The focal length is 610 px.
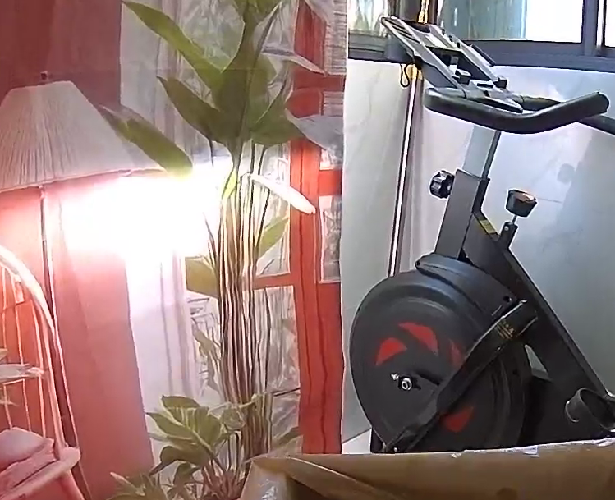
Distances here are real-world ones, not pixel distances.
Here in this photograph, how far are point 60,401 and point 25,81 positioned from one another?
40.0 cm

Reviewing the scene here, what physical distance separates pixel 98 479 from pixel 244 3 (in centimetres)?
68.7

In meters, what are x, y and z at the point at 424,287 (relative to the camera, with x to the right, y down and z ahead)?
(0.233, 0.074, 1.211)

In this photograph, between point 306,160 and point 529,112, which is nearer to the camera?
point 529,112

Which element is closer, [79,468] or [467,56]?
[79,468]

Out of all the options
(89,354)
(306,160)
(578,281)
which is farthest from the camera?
(578,281)

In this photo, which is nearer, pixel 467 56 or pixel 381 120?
pixel 467 56

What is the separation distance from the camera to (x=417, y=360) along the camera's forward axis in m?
1.251

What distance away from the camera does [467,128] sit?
1401 mm

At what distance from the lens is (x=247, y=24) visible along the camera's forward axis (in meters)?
0.831

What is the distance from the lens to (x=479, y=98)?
3.122 ft

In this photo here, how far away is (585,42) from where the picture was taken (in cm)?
128.5

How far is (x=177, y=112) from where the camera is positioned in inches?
31.23

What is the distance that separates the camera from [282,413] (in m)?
1.000

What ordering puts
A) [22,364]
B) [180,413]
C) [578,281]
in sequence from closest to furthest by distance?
[22,364]
[180,413]
[578,281]

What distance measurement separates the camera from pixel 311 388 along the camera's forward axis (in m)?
1.034

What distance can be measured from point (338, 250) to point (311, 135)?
7.98 inches

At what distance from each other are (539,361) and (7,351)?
2.914 ft

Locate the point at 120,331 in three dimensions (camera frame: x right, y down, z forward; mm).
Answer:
(-252, 98, 793)

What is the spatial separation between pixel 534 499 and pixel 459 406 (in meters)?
0.968

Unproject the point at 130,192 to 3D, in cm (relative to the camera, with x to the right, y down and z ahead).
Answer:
(-22.7, -8.0, 77.0)

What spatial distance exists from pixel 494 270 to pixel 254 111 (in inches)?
21.21

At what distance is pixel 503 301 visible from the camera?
3.568ft
